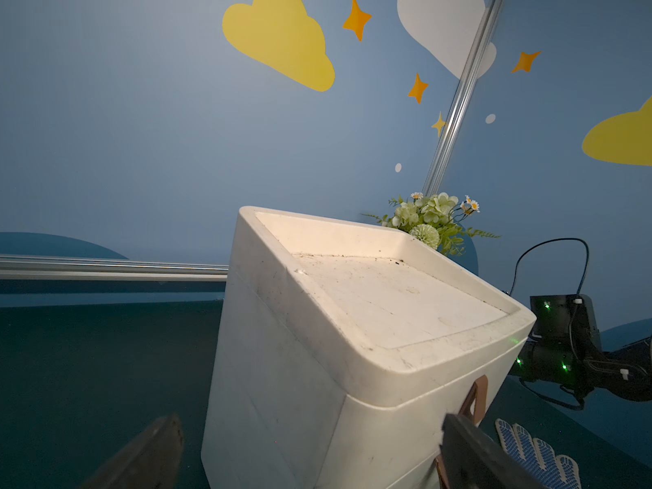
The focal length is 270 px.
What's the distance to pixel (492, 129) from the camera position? 76.4 centimetres
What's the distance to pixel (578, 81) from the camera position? 64.6 centimetres
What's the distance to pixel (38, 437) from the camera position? 25.6 centimetres
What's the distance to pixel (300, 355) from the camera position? 15.5 centimetres
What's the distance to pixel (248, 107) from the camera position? 53.5 centimetres
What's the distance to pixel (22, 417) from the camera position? 26.8 centimetres
